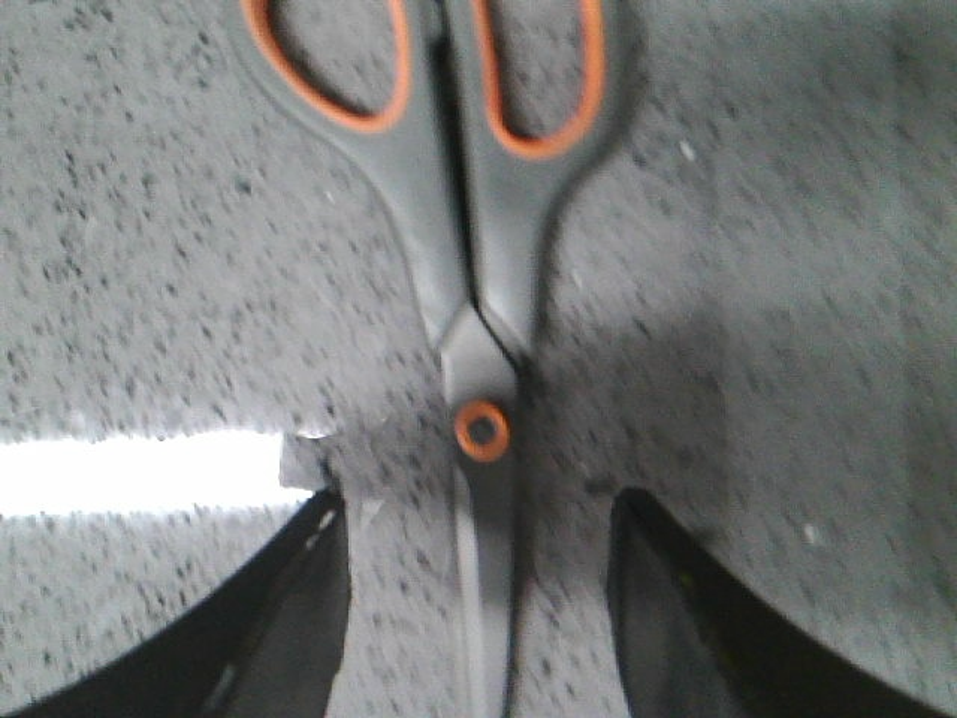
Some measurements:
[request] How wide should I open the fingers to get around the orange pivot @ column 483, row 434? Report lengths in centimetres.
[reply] 1.1 cm.
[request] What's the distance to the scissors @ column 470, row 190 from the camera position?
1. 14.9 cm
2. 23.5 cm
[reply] 1
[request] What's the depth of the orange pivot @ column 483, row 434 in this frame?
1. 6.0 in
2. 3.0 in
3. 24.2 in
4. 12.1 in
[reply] 1
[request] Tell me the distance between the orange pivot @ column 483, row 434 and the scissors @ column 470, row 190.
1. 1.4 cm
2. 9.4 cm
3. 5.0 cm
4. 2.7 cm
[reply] 3
